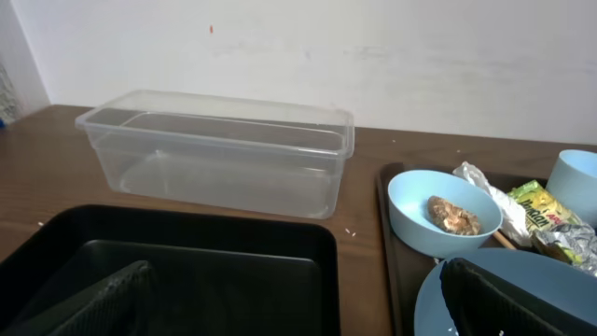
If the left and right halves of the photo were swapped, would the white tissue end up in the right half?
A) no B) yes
A

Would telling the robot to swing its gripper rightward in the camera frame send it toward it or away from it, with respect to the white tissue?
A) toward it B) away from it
A

